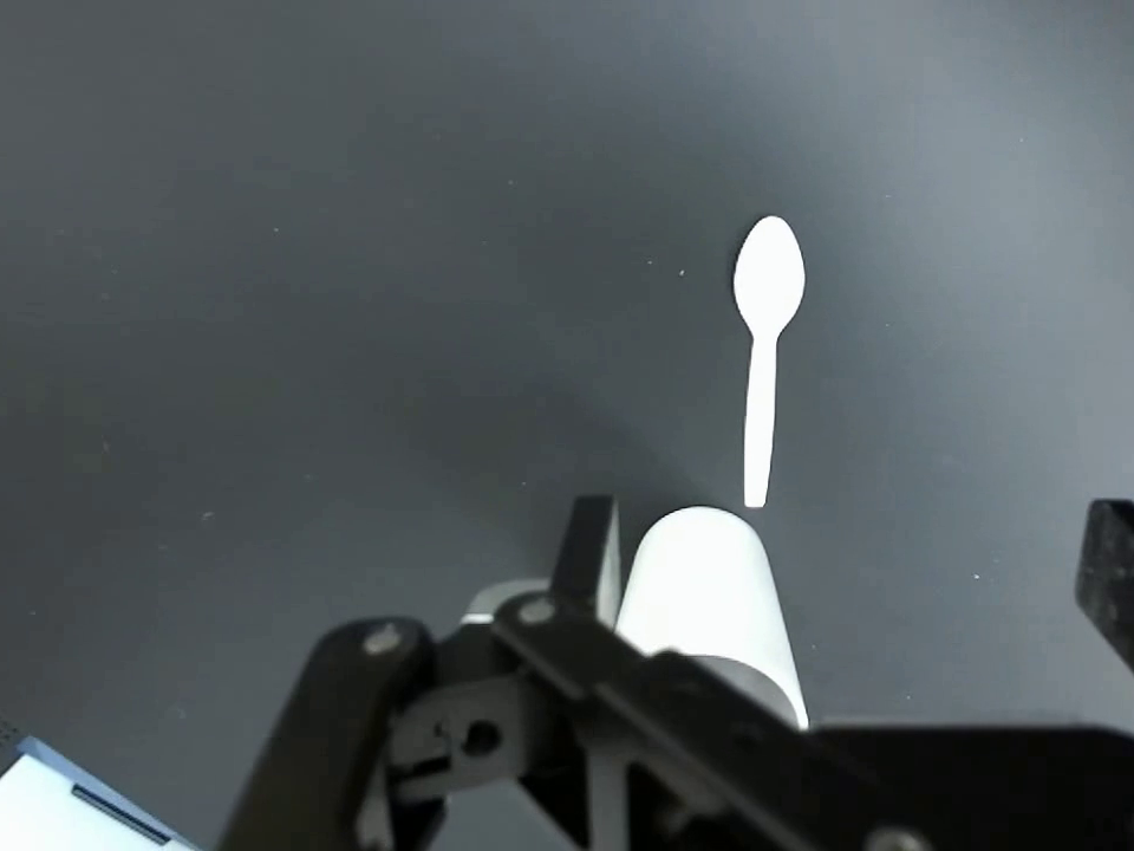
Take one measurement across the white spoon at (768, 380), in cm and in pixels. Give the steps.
True size ≈ 13.2 cm
Opposite edges: (768, 216), (768, 484)
Apparent size = 484 - 216 = 268 px
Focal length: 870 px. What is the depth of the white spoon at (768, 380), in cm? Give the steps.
Depth = focal length · true size / apparent size = 870 · 13.2 / 268 = 42.9 cm
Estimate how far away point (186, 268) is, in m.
0.403
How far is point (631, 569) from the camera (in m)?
0.457
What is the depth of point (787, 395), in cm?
42.2
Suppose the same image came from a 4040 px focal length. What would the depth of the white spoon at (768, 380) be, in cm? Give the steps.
Depth = focal length · true size / apparent size = 4040 · 13.2 / 268 = 199.0 cm
